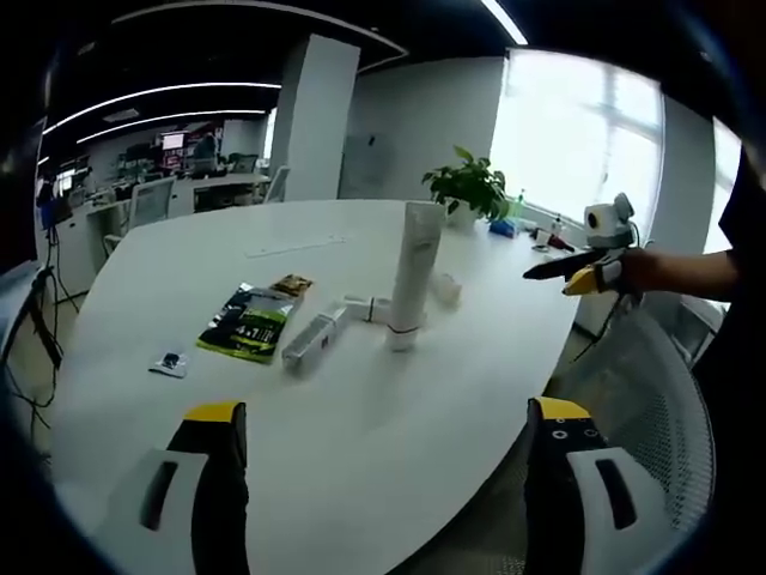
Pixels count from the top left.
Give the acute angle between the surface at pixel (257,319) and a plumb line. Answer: 88 degrees
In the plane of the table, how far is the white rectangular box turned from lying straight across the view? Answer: 68 degrees
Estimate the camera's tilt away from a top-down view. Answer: 62 degrees
